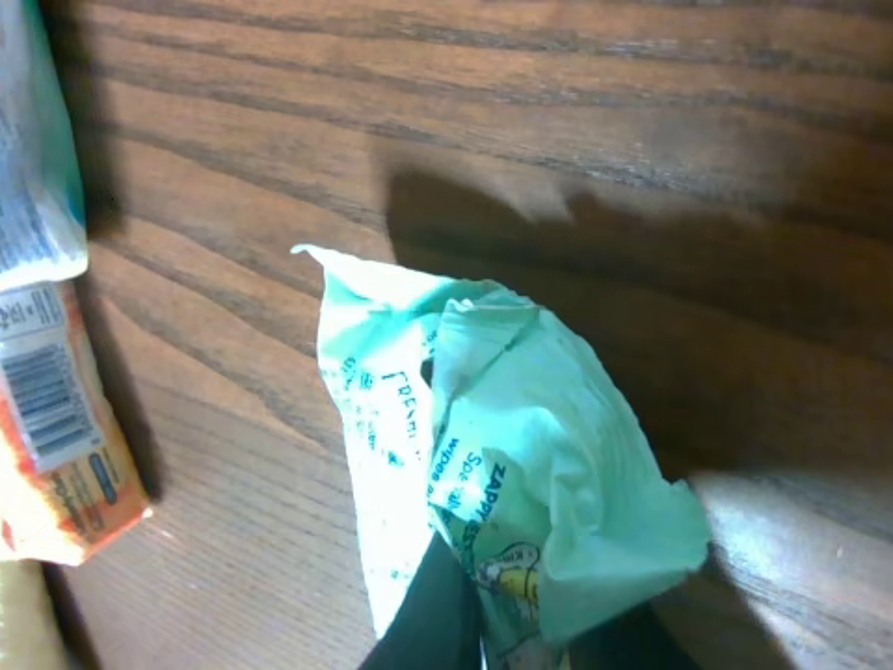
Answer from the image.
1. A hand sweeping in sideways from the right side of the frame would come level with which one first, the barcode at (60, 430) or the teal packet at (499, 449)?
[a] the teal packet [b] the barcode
[a] the teal packet
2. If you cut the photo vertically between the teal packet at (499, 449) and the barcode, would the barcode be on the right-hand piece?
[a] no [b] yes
[a] no
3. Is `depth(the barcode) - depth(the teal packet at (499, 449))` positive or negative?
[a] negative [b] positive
[b] positive
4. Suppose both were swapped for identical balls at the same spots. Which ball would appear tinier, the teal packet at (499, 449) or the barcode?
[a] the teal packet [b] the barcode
[b] the barcode
